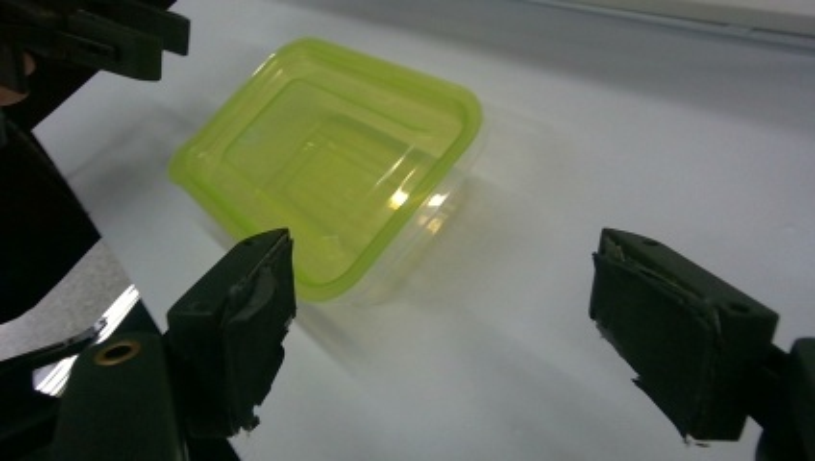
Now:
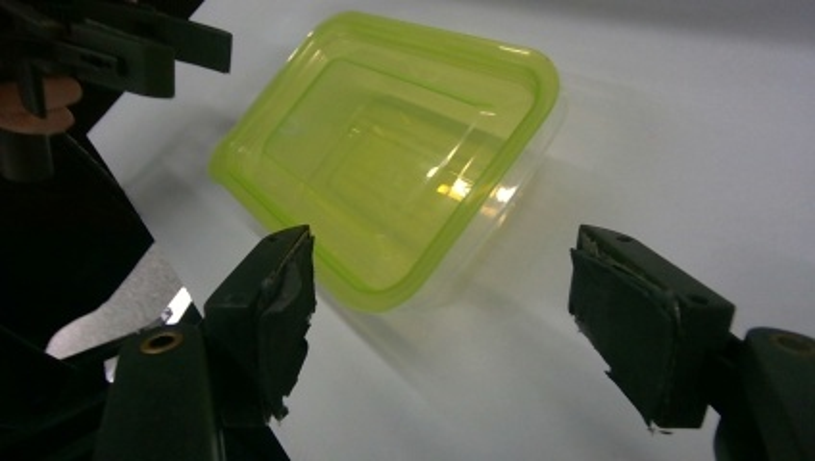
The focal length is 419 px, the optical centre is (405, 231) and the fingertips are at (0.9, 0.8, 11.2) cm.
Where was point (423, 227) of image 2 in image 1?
[364, 231]
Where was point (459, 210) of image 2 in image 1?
[395, 217]
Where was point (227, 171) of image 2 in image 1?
[187, 174]
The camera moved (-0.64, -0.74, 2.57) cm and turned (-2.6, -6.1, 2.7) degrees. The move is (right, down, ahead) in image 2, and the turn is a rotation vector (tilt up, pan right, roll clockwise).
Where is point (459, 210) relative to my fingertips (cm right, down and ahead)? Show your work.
In image 1: (395, 217)
Lens distortion: small
Corrected for the turn = (395, 217) rotated by (2.6, 6.1, -2.7) degrees = (439, 197)
Shift in x = 439 - 459 = -20 px
Pixels from centre = 439 - 405 = 34 px
Depth = (focal length * move right - pixels from centre * move ahead) / shift = (419 * (-0.64) - 34 * 2.57) / (-20) = (-268.16 - 87.38) / (-20) = -355.54 / (-20) = 17.8 cm
Right of the camera = (x - centre x) * depth / focal length = (459 - 405) * 17.8 / 419 = 2.3 cm
Down from the camera = (y - centre y) * depth / focal length = (210 - 231) * 17.8 / 419 = -0.9 cm
From the fingertips = (right, down, depth) - fingertips = (2.3, -0.9, 17.8) - (0.9, 0.8, 11.2) = (1.4, -1.7, 6.6) cm
Would closing now pinch that exact spot? no
